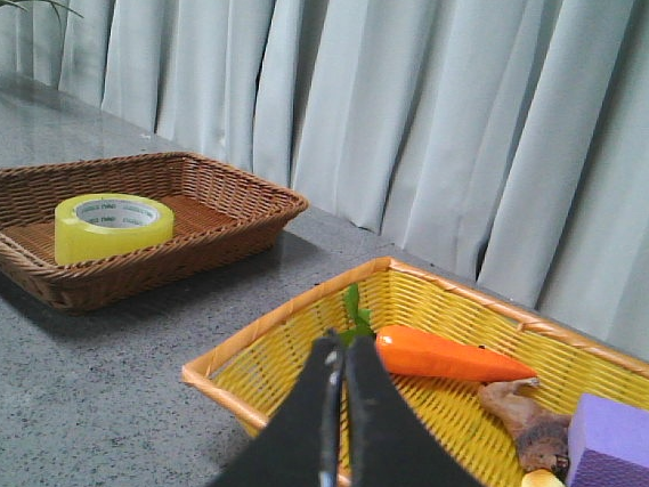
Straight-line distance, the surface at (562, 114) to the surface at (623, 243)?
~0.155 metres.

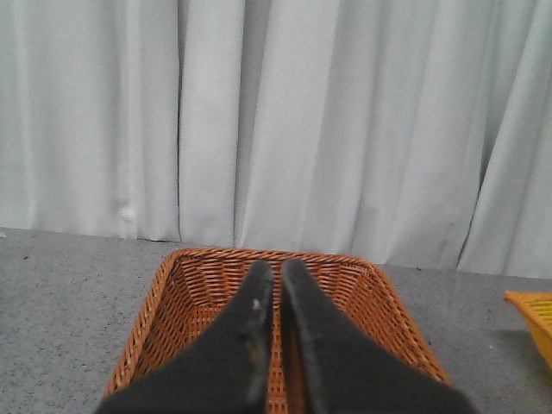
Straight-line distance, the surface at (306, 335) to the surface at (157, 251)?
~0.580 metres.

